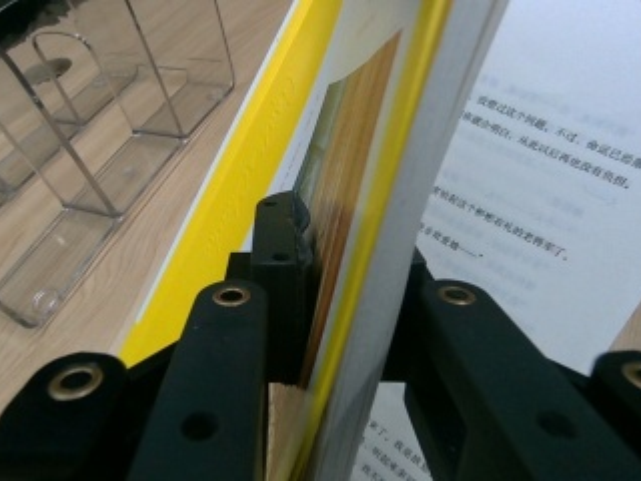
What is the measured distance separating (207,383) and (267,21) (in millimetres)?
435

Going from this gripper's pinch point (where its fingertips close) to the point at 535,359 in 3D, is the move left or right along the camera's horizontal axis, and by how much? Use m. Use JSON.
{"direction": "right", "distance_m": 0.027}

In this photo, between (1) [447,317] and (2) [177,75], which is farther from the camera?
(2) [177,75]

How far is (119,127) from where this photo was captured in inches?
13.06

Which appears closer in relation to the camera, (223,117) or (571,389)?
(571,389)

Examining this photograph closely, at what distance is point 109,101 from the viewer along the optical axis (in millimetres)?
359

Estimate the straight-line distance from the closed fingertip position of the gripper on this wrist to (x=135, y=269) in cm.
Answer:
16.9

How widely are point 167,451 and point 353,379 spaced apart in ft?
0.111

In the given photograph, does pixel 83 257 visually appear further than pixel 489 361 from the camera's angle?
Yes

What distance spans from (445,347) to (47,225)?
0.930 ft

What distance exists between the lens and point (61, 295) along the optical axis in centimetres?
23.2

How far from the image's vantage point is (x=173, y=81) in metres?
0.367

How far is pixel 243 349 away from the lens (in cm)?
6.2

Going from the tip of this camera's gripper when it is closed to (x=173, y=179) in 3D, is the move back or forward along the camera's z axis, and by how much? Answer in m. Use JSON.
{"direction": "forward", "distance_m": 0.175}

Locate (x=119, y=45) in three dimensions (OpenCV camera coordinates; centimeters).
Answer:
(-13.2, -12.8, 27.4)

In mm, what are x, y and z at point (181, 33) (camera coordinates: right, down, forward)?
(-140, -208, 426)

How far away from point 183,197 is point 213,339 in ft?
0.746

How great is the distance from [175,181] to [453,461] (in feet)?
0.851

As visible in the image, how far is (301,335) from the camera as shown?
8.2cm

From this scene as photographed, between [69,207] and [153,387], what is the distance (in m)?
0.257

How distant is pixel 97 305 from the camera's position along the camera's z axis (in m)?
0.228

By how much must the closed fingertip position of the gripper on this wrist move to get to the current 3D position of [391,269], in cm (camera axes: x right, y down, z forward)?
(0.9, 0.2, -4.5)

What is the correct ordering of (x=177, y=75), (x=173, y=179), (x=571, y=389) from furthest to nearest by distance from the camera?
(x=177, y=75), (x=173, y=179), (x=571, y=389)

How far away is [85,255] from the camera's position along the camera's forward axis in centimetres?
25.0

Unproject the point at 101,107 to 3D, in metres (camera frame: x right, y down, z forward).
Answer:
(-0.186, -0.113, 0.354)

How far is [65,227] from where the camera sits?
0.265 metres

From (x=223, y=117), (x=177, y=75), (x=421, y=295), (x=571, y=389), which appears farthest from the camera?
(x=177, y=75)
